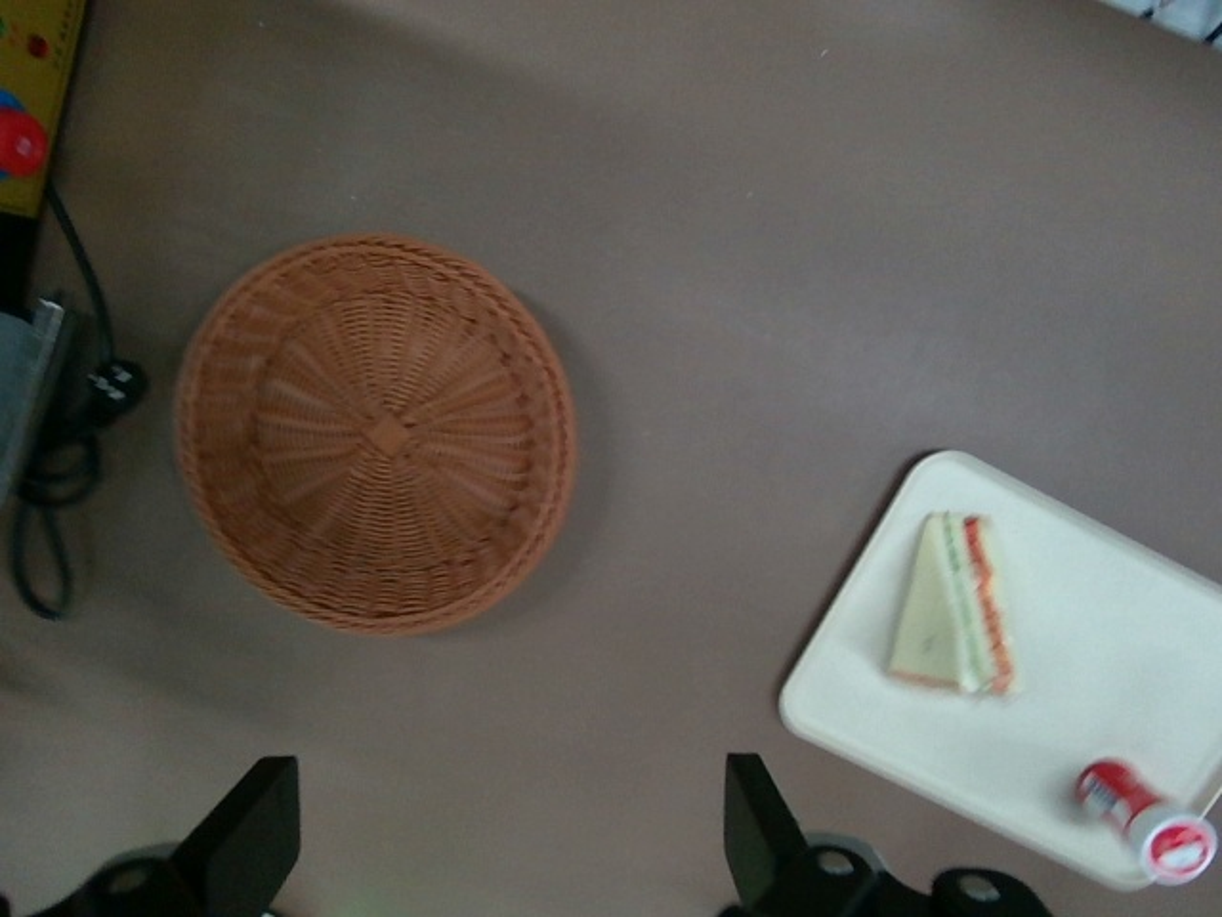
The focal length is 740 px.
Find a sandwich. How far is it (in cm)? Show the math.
Location: (957, 602)
Opposite edges: (946, 689), (987, 521)
Size in pixels = sqrt((987 - 946)**2 + (689 - 521)**2) = 173 px
Physical size ~ 14.2 cm
Distance = focal length * physical size / size in pixels = 740 * 14.2 / 173 = 60.7 cm
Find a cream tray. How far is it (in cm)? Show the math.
Location: (1117, 658)
Opposite edges: (974, 820), (1114, 531)
Size in pixels = sqrt((1114 - 974)**2 + (820 - 531)**2) = 321 px
Physical size ~ 27.1 cm
Distance = focal length * physical size / size in pixels = 740 * 27.1 / 321 = 62.5 cm
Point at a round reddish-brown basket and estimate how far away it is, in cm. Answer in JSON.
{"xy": [377, 430], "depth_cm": 57.1}
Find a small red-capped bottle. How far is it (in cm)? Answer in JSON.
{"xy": [1146, 818], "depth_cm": 57.1}
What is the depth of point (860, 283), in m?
0.570
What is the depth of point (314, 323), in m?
0.555
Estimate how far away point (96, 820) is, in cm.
64.0
